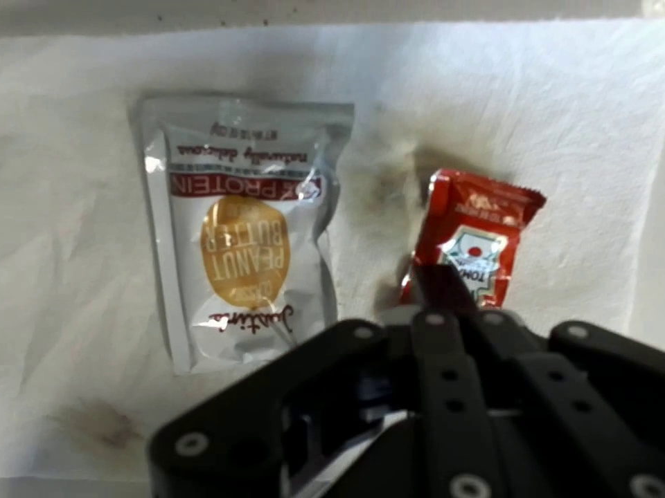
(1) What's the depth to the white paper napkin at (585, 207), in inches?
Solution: 7.0 inches
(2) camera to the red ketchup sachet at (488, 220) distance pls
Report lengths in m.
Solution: 0.172 metres
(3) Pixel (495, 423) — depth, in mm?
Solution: 93 millimetres
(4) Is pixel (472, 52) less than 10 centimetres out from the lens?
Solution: No
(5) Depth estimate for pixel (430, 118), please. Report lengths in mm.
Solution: 170 millimetres
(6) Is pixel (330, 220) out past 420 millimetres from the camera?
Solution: No
